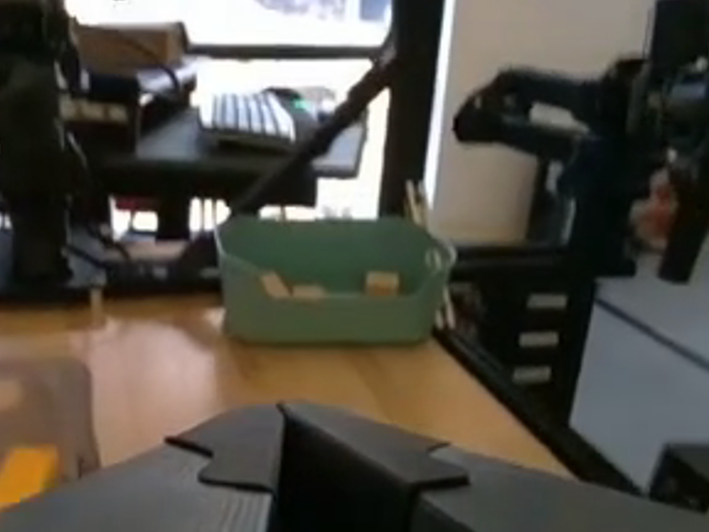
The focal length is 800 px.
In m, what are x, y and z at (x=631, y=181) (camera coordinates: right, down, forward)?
(0.287, -0.089, 0.921)

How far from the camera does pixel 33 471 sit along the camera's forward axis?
1.390 ft

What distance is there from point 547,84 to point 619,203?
0.182 metres

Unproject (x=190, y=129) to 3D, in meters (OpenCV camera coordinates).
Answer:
(-0.264, -0.218, 1.261)

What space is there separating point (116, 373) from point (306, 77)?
2946 millimetres

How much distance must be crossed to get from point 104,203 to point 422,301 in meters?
0.575

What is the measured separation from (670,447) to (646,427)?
2176 millimetres

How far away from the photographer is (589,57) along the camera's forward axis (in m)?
3.508

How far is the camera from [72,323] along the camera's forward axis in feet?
2.296

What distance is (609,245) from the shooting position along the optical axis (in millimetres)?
948

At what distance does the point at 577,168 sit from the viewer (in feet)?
3.073

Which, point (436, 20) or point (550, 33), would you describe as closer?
point (436, 20)

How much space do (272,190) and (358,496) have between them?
0.745 metres

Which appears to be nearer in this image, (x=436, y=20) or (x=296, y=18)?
(x=436, y=20)

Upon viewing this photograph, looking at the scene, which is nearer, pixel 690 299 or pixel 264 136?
pixel 264 136

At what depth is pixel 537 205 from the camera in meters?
3.454

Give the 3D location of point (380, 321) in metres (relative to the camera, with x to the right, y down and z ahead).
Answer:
(0.019, 0.049, 0.708)

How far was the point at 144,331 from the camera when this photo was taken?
70.3 cm

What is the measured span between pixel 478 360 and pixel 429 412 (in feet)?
0.348

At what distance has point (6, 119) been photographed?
531mm

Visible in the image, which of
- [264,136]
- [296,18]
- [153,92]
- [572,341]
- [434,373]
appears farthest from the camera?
[296,18]

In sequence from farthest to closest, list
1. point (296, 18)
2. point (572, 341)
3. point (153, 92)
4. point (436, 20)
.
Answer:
point (296, 18) > point (153, 92) > point (572, 341) > point (436, 20)

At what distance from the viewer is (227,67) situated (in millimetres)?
3325
